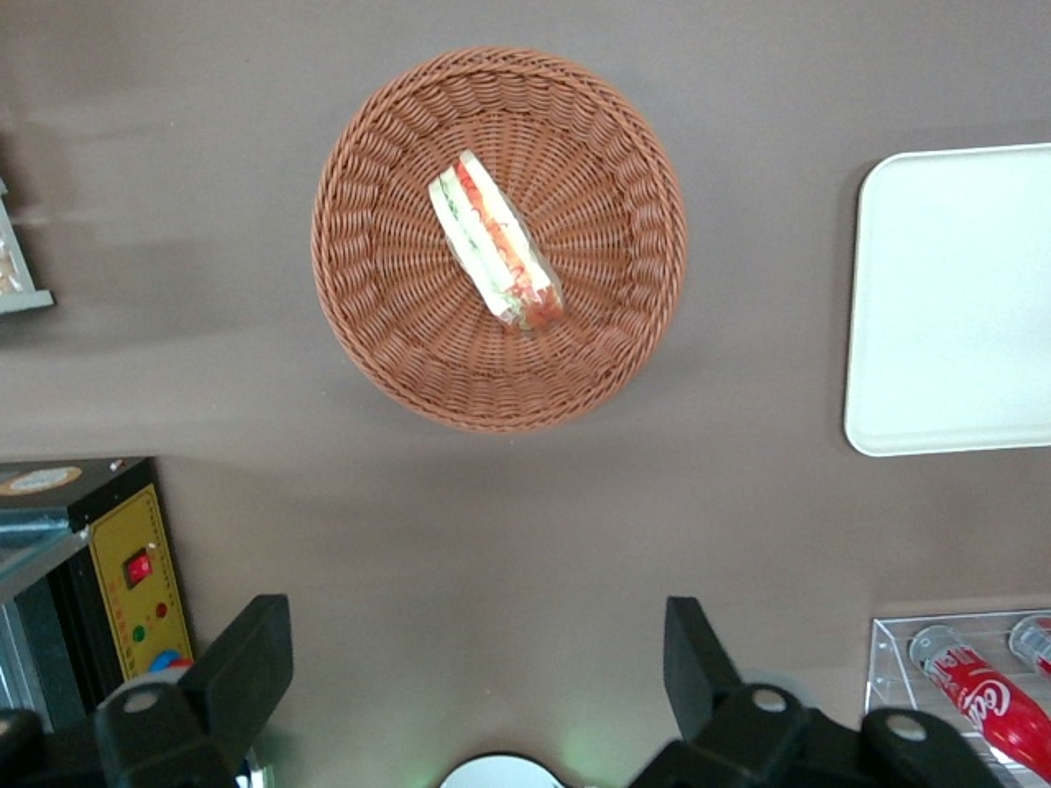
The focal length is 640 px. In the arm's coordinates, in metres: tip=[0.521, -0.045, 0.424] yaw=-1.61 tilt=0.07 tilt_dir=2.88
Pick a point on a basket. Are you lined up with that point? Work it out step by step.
Basket: at (567, 148)
Spot straight below the gripper: (520, 352)
Offset right in the picture ≈ 0.040 m
Offset up in the picture ≈ 0.170 m
Picture right, in the arm's axes = (cos(yaw), sin(yaw)) = (cos(-1.61), sin(-1.61)) = (-0.039, -0.999)
Picture up, in the arm's axes = (-sin(yaw), cos(yaw)) = (0.999, -0.039)
Move = offset right × picture right + offset up × picture up = 0.040 × (-0.039, -0.999) + 0.170 × (0.999, -0.039) = (0.168, -0.047) m
Target = tip + move = (0.521, -0.045) + (0.168, -0.047) = (0.689, -0.092) m
Length of the move = √(0.168² + (-0.047)²) = 0.174 m
Lined up (within 0.02 m)? 0.174 ≥ 0.02, so no
